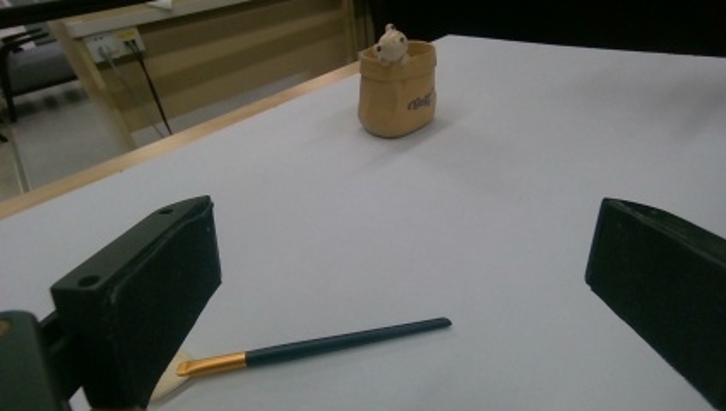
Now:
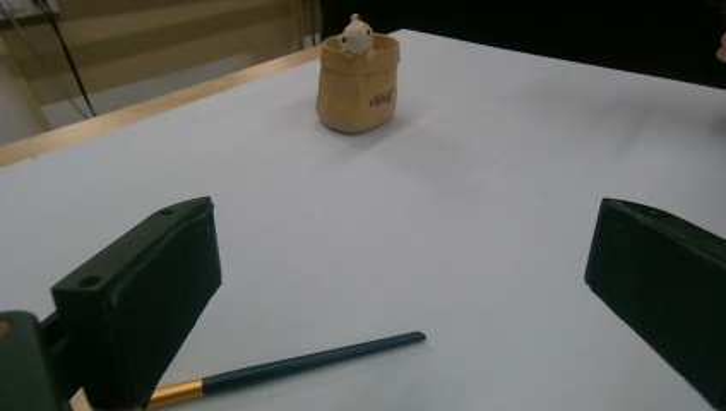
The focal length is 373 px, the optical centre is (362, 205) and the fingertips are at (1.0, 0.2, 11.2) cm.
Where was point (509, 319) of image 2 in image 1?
[538, 309]
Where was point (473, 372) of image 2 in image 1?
[497, 357]
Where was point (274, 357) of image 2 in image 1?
[310, 336]
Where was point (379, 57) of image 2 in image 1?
[414, 62]
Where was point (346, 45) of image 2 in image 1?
[381, 53]
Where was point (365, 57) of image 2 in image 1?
[400, 63]
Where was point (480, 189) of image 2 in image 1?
[516, 186]
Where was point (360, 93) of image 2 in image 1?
[398, 98]
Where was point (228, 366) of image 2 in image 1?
[269, 342]
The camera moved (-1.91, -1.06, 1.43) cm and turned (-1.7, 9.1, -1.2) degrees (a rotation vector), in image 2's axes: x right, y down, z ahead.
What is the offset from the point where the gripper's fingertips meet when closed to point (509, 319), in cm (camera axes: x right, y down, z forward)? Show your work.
Same point in image 1: (538, 309)
Lens distortion: small
Corrected for the turn = (538, 309) rotated by (1.7, -9.1, 1.2) degrees = (467, 294)
Disparity in x = 467 − 509 = -42 px
Pixels from centre = 467 − 362 = 105 px
Depth = (focal length × move right − pixels from centre × move ahead) ÷ disparity = (373 × (-1.91) − 105 × 1.43) ÷ (-42) = (-712.43 − 150.15) ÷ (-42) = -862.58 ÷ (-42) = 20.5 cm
Right of the camera = (x − centre x) × depth ÷ focal length = (509 − 362) × 20.5 ÷ 373 = 8.1 cm
Down from the camera = (y − centre y) × depth ÷ focal length = (319 − 205) × 20.5 ÷ 373 = 6.3 cm
From the fingertips = (right, down, depth) − fingertips = (8.1, 6.3, 20.5) − (1.0, 0.2, 11.2) = (7.1, 6.1, 9.3) cm
If I closed now, would that point be between the fingertips? no
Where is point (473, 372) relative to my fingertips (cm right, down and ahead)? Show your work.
Same point in image 1: (497, 357)
Lens distortion: small
Corrected for the turn = (497, 357) rotated by (1.7, -9.1, 1.2) degrees = (429, 340)
Disparity in x = 429 − 473 = -44 px
Pixels from centre = 429 − 362 = 67 px
Depth = (focal length × move right − pixels from centre × move ahead) ÷ disparity = (373 × (-1.91) − 67 × 1.43) ÷ (-44) = (-712.43 − 95.81) ÷ (-44) = -808.24 ÷ (-44) = 18.4 cm
Right of the camera = (x − centre x) × depth ÷ focal length = (473 − 362) × 18.4 ÷ 373 = 5.5 cm
Down from the camera = (y − centre y) × depth ÷ focal length = (372 − 205) × 18.4 ÷ 373 = 8.2 cm
From the fingertips = (right, down, depth) − fingertips = (5.5, 8.2, 18.4) − (1.0, 0.2, 11.2) = (4.5, 8.0, 7.2) cm
If I closed now, would that point be between the fingertips? no
